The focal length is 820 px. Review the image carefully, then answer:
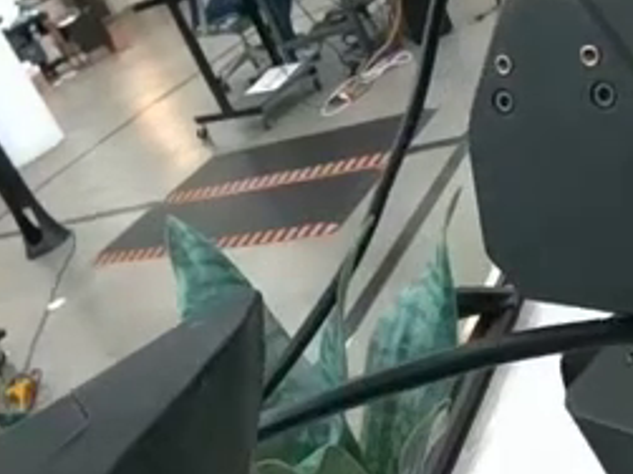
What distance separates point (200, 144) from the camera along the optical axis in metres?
4.42

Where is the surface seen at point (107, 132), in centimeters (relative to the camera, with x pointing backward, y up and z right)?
(-519.3, 66.1, -129.2)

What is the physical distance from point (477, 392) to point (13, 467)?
502 mm

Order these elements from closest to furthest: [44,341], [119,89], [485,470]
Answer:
[485,470]
[44,341]
[119,89]

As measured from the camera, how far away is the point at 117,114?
5231 millimetres

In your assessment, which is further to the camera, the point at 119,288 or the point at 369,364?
the point at 119,288

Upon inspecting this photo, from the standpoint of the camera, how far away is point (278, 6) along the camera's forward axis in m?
4.37

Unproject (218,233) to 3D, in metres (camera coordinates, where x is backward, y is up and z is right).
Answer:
(-3.328, 0.020, -0.384)

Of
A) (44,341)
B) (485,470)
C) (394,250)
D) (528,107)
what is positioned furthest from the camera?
(44,341)

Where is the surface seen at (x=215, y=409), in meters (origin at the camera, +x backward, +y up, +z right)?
(-0.087, -0.018, -0.010)

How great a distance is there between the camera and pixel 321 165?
11.329ft

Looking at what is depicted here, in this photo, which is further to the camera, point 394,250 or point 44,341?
point 44,341

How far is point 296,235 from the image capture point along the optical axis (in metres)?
2.97

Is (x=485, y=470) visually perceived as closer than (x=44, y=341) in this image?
Yes

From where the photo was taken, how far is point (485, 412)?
1.730ft

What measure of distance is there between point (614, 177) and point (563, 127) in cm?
1.5

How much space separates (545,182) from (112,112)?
5336 mm

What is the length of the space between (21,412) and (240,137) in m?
1.98

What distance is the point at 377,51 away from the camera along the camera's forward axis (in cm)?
437.4

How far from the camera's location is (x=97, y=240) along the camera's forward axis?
12.646 feet

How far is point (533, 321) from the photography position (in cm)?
58.5

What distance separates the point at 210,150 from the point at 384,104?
39.29 inches

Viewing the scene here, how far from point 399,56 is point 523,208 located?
4.25 metres
